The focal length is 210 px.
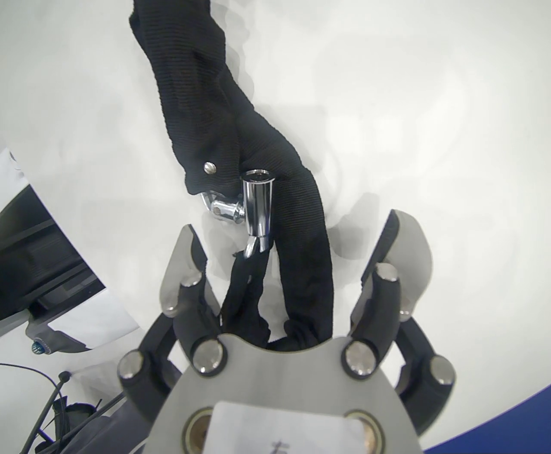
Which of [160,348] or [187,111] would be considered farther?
[187,111]

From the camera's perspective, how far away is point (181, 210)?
13.7 centimetres

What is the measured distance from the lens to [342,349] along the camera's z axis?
6.0 cm

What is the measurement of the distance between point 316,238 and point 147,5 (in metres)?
0.135

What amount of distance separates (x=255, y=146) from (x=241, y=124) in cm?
1.4

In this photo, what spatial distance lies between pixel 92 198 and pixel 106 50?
97mm

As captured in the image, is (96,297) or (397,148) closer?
(397,148)

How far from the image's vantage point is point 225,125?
0.105 metres

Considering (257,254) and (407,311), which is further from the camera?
(257,254)

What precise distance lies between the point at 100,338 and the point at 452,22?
0.891 metres

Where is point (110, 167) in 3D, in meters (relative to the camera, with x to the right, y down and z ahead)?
(-0.116, -0.035, 0.132)

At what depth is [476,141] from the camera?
0.395 feet

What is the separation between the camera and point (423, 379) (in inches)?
2.36

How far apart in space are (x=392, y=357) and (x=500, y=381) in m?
0.108

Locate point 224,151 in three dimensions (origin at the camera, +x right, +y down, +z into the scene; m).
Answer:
(-0.029, -0.036, 0.108)

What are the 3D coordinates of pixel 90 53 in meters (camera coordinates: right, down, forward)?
(-0.122, -0.106, 0.116)

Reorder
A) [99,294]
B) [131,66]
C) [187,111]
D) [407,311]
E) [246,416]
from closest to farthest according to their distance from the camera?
1. [246,416]
2. [407,311]
3. [187,111]
4. [131,66]
5. [99,294]

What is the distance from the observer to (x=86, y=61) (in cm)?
11.7

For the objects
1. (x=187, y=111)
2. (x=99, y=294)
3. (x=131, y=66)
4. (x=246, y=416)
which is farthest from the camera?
(x=99, y=294)

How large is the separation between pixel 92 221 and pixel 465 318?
283 mm

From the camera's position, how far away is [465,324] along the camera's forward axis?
0.149 meters

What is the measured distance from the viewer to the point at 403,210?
132 mm

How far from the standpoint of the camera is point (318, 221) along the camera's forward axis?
4.57 inches
